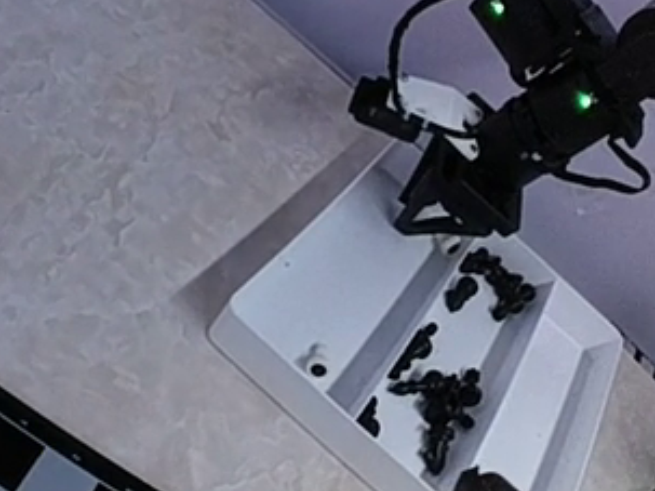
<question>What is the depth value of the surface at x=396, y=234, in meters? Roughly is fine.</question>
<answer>Approx. 0.61 meters</answer>
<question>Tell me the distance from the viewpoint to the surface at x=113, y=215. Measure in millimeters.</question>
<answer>Approx. 480 millimeters</answer>
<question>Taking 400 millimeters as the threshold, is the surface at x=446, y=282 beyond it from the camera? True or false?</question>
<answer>True</answer>
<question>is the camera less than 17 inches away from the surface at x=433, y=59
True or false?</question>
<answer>False</answer>
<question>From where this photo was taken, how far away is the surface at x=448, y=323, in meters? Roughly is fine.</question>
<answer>Approx. 0.58 meters</answer>
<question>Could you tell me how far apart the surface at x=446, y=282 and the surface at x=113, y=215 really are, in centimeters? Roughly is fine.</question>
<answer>Approx. 26 centimeters</answer>
